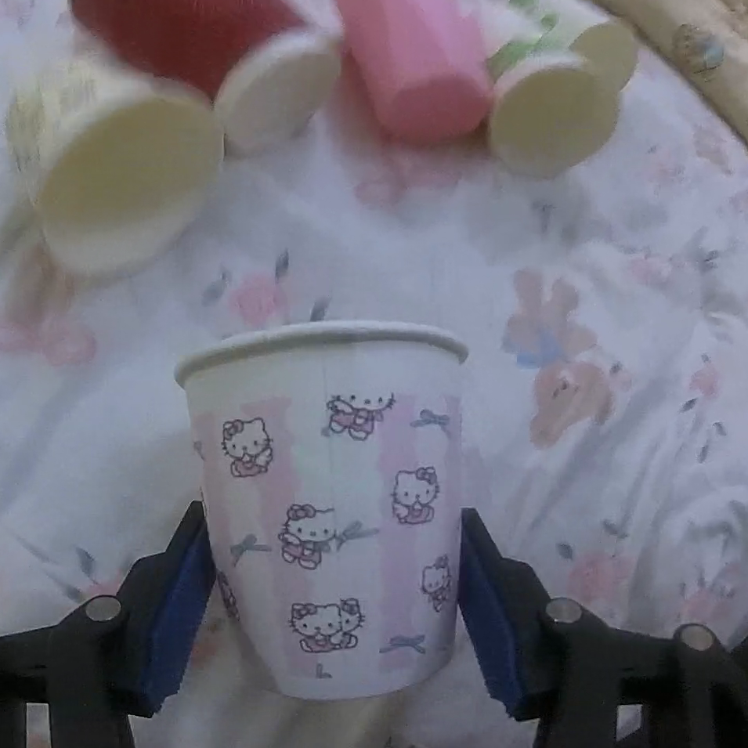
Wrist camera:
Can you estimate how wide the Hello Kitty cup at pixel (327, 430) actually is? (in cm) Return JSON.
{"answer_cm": 5.1}

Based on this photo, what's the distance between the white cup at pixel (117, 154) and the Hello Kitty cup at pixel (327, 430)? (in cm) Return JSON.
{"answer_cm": 11.2}

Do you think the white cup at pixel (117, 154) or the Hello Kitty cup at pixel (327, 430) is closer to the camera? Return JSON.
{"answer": "Hello Kitty cup"}

